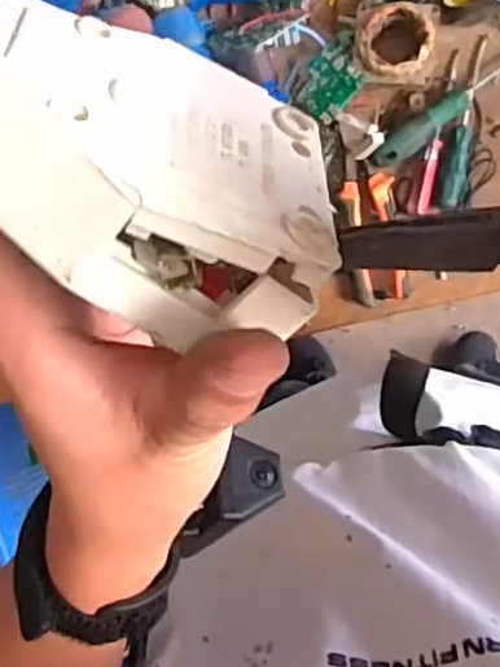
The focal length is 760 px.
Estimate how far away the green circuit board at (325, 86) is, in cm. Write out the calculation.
Opposite edges: (352, 54), (310, 115)
Real size: about 7.6 cm
Apparent size = sqrt((352 - 310)^2 + (115 - 54)^2) = 74 px
Depth = focal length * real size / apparent size = 760 * 7.6 / 74 = 78.1 cm
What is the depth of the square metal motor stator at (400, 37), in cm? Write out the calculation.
Opposite edges: (354, 41), (435, 41)
Real size: about 8.2 cm
Apparent size = 435 - 354 = 81 px
Depth = focal length * real size / apparent size = 760 * 8.2 / 81 = 76.9 cm
